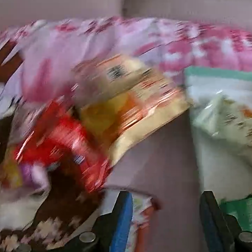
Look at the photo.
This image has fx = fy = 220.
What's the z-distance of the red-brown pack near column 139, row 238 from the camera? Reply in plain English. The camera sees the red-brown pack near column 139, row 238 at a depth of 14.6 cm.
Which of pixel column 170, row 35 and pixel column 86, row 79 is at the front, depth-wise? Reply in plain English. Weighing pixel column 170, row 35 against pixel column 86, row 79 for camera distance, the nearer is pixel column 86, row 79.
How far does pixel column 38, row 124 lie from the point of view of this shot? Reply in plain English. The estimated depth of pixel column 38, row 124 from the camera is 17.7 cm.
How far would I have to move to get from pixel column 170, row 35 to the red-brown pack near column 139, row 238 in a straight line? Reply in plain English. The 3D distance between pixel column 170, row 35 and the red-brown pack near column 139, row 238 comes to 29.2 cm.
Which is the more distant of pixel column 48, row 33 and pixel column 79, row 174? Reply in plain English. Comparing pixel column 48, row 33 with pixel column 79, row 174, the object at greater depth is pixel column 48, row 33.
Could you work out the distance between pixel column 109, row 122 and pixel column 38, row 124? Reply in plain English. As the crow flies, pixel column 109, row 122 to pixel column 38, row 124 is 6.3 cm.
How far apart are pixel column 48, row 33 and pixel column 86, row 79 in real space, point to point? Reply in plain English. The 3D distance between pixel column 48, row 33 and pixel column 86, row 79 comes to 17.9 cm.
